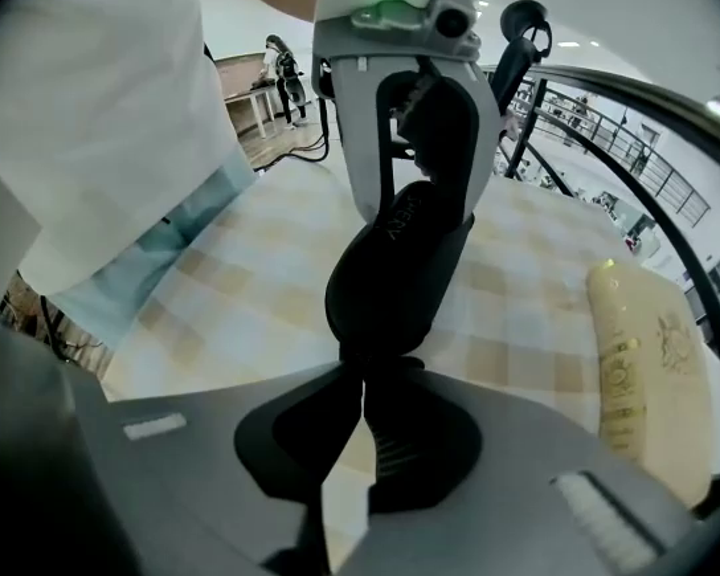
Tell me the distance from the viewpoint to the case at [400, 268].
104 millimeters
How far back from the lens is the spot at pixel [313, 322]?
144 millimeters
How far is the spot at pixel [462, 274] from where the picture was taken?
156 millimeters
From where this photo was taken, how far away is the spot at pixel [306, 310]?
149 millimeters
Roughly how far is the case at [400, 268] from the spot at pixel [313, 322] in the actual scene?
77 millimeters
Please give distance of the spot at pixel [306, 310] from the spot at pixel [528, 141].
1239 millimeters
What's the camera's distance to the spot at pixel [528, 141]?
636 millimeters
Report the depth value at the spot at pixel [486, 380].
113 millimeters
